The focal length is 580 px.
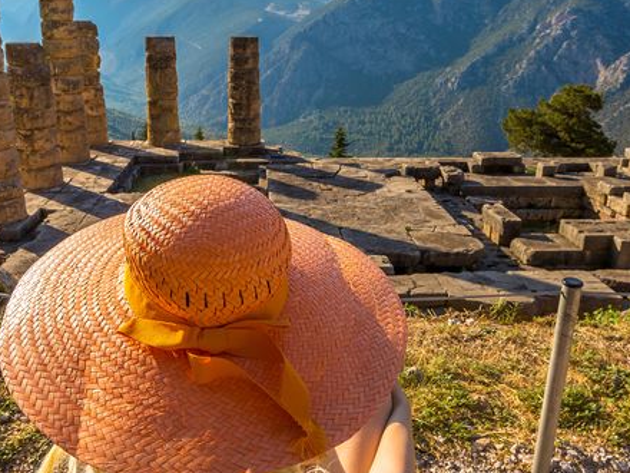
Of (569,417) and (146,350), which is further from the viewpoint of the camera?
(569,417)

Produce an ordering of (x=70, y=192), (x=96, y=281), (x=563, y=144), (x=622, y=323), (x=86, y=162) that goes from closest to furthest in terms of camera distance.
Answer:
(x=96, y=281)
(x=622, y=323)
(x=70, y=192)
(x=86, y=162)
(x=563, y=144)

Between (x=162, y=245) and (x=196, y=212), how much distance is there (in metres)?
0.10

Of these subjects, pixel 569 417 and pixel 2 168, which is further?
pixel 2 168

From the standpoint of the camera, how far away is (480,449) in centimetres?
352

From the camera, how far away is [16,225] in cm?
954

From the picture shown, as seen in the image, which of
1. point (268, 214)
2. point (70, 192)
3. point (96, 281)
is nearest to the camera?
point (268, 214)

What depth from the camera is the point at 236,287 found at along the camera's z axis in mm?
1253

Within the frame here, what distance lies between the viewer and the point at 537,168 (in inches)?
575

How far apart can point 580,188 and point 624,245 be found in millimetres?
4753

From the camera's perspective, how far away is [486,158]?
48.1 feet

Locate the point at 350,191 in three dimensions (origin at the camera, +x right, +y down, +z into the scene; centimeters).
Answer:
(71, -94, 1201)

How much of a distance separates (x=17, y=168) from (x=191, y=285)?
10.1m

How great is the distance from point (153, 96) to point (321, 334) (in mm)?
15919

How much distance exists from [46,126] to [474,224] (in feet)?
29.6

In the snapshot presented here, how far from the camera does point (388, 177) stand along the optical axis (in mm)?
13061

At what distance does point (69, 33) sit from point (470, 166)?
10.8 meters

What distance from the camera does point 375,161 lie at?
15677 mm

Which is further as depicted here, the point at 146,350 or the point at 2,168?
the point at 2,168

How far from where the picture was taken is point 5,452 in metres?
3.26

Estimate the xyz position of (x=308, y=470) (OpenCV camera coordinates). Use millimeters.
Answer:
(-25, 789, 2012)

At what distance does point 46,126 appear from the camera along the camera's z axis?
468 inches

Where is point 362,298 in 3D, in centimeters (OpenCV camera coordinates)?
(15, 19, 185)
